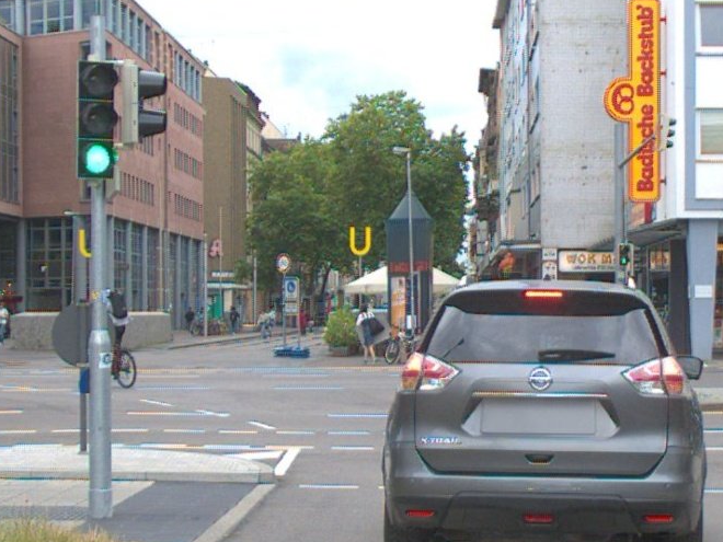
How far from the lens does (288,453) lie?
18.8 meters

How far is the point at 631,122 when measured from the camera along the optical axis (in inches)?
1998

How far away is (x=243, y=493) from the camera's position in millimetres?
14719

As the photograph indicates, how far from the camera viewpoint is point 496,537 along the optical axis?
939cm

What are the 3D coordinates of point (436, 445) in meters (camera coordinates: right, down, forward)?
(0.39, 0.86, 9.18)

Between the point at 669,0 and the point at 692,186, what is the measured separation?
5310mm

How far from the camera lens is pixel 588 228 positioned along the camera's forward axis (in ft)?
206

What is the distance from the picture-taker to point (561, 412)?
907 cm

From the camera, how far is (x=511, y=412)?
359 inches

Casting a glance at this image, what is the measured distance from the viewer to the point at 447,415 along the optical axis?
29.9 feet

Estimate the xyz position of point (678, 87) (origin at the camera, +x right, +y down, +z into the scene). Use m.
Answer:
(8.76, -4.86, 48.54)

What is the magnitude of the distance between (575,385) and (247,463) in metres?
7.68

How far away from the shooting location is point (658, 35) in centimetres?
5079

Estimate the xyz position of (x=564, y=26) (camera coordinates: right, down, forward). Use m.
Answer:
(7.27, -8.31, 63.08)
